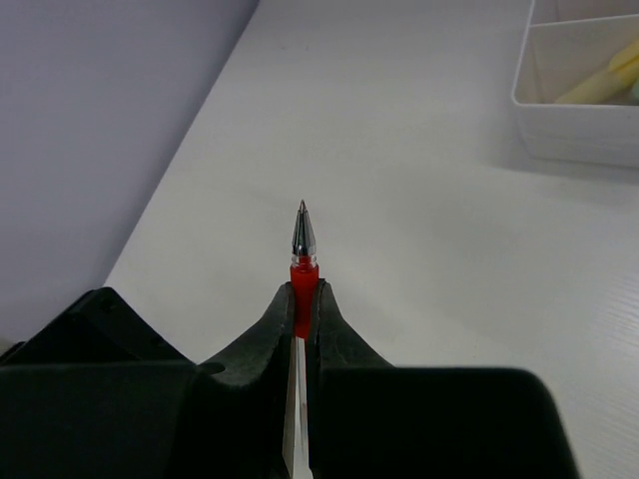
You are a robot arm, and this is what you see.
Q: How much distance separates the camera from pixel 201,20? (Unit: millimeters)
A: 634 millimeters
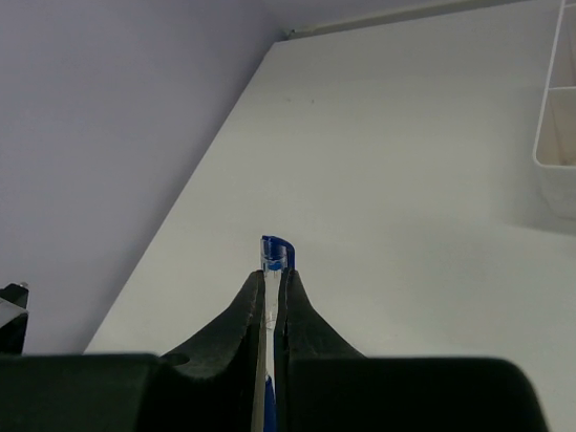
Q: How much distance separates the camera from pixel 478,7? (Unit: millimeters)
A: 499 millimeters
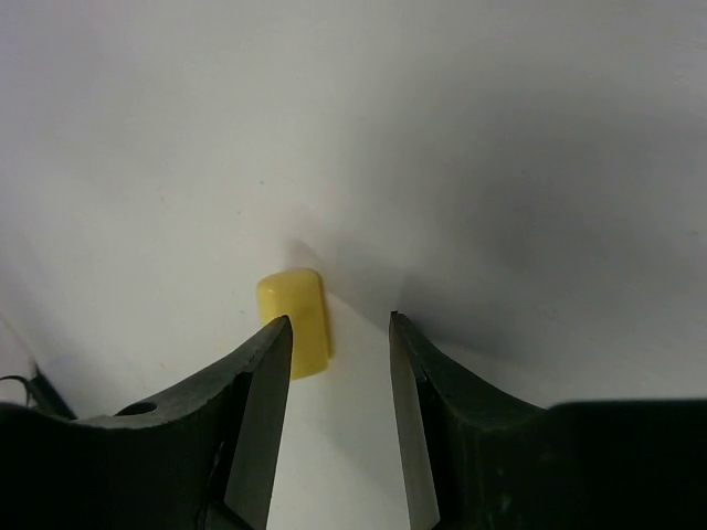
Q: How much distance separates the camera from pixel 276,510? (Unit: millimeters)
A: 227 millimeters
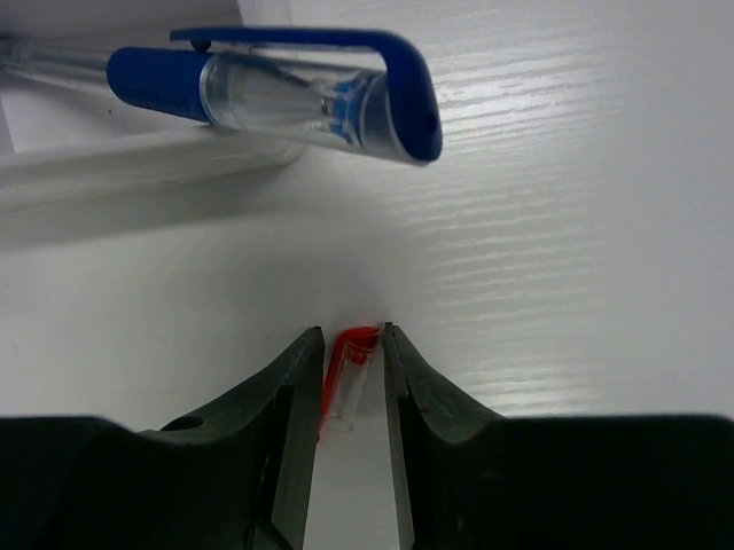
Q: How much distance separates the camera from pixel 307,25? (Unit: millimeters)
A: 134 millimeters
